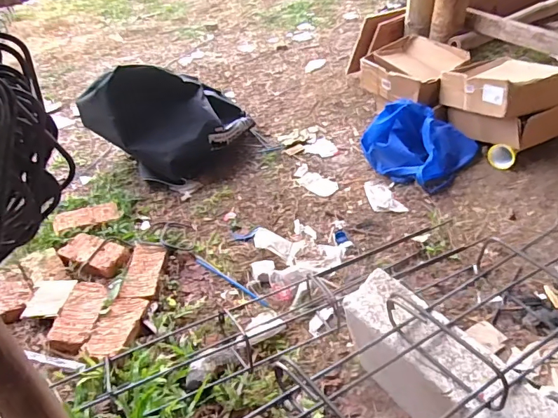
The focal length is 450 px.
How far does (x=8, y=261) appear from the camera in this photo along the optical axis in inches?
43.30

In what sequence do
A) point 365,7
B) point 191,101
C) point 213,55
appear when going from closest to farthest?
point 191,101
point 213,55
point 365,7

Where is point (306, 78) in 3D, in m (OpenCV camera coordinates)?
(0.114, -0.536, 1.843)

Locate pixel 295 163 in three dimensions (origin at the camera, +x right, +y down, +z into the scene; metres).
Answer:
(0.052, -0.145, 1.407)

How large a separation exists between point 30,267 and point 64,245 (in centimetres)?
9.3

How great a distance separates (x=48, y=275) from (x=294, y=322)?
0.60m

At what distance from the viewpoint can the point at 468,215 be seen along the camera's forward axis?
1.17 m

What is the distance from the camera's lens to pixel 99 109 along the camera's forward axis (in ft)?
4.12

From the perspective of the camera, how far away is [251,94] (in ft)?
5.92

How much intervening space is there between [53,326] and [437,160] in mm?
1020

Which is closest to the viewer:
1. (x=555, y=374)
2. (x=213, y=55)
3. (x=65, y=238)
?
(x=555, y=374)

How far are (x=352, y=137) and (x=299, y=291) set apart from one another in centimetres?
68.2

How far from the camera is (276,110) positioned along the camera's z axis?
1676 mm

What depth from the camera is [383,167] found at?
1.33 metres

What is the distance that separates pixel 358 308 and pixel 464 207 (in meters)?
0.58

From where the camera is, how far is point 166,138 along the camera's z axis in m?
1.28

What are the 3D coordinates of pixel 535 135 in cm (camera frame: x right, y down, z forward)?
(72.0, -20.6, 125.4)

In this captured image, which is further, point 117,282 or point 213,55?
point 213,55

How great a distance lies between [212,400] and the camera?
824mm

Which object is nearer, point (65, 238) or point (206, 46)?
point (65, 238)

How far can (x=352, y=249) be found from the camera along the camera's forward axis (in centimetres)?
112.9

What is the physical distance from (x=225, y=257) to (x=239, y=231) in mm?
102

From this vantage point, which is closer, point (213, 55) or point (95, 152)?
point (95, 152)
